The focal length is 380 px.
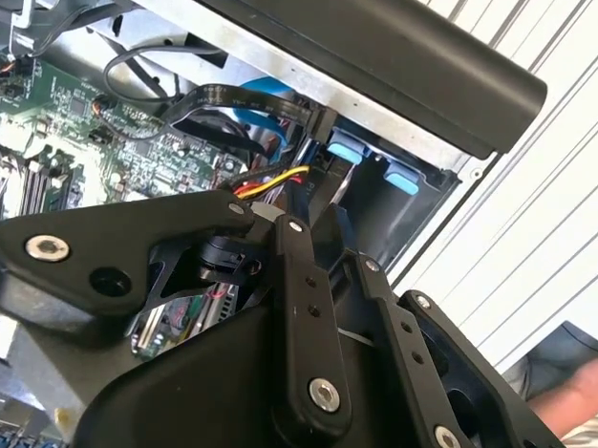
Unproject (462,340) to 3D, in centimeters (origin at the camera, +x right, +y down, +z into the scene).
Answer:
(4.5, 3.2, 10.3)

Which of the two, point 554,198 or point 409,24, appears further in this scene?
point 554,198

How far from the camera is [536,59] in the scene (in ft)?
0.974

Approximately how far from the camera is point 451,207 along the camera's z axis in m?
0.175

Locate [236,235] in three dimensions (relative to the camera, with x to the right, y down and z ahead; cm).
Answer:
(-1.7, 0.3, 10.4)

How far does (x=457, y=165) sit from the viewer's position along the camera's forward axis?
0.162 metres

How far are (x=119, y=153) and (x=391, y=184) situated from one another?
23.2 cm

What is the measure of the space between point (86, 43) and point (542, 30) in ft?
1.166

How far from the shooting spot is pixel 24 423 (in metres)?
0.347

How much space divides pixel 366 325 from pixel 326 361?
3.0 centimetres

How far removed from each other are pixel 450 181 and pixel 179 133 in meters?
0.227

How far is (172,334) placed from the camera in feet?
1.373

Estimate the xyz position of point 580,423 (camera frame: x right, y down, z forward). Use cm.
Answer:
(51.8, 36.8, 69.1)

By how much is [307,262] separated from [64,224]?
5.6 cm

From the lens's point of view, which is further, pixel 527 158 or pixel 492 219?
pixel 492 219

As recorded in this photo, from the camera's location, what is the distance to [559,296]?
40.8cm

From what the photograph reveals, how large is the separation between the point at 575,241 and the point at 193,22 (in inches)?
15.82

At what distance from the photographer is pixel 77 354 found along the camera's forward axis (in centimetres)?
6.4

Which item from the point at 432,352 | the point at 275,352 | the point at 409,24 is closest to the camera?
the point at 275,352

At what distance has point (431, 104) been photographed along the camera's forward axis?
0.489ft

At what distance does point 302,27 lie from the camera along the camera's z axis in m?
0.138

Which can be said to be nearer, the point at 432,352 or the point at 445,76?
the point at 432,352

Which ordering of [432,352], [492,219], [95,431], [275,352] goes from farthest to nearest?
[492,219]
[432,352]
[275,352]
[95,431]
